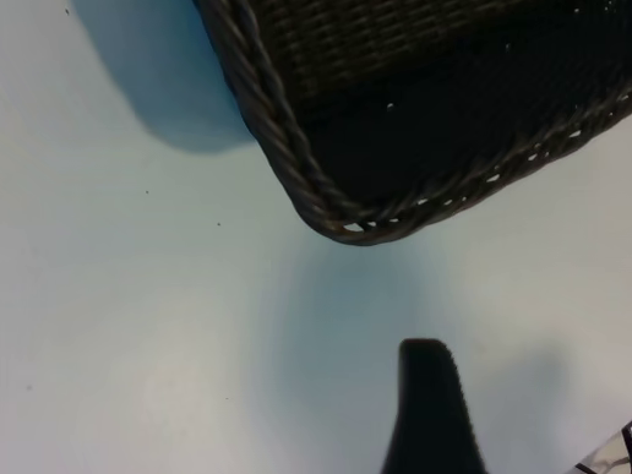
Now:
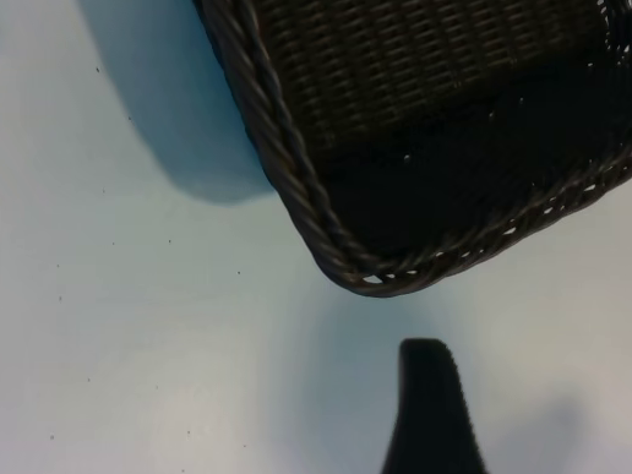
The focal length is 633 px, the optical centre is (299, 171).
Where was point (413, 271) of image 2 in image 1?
[395, 219]
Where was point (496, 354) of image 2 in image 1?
[478, 303]
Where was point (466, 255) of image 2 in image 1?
[448, 203]
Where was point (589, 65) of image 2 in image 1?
[576, 11]
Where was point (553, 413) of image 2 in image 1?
[532, 360]
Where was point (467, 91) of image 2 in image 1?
[452, 37]
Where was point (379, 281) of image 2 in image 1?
[360, 229]
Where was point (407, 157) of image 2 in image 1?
[390, 105]
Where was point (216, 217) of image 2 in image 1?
[194, 167]
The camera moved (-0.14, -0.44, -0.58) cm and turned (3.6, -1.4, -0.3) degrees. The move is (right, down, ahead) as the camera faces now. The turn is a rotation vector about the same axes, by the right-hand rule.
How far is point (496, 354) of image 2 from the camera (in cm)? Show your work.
Same point in image 1: (478, 303)
Lens distortion: small
Without the rotation = (478, 303) rotated by (-3.6, 1.4, 0.3) degrees = (497, 347)
Disparity in y = 347 - 354 = -7 px, too small to triangulate
Depth ≈ 29.3 cm
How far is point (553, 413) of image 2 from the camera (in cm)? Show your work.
Same point in image 1: (532, 360)
Lens distortion: small
Without the rotation = (532, 360) rotated by (-3.6, 1.4, 0.3) degrees = (554, 408)
Disparity in y = 408 - 413 = -5 px, too small to triangulate
Depth ≈ 30.7 cm
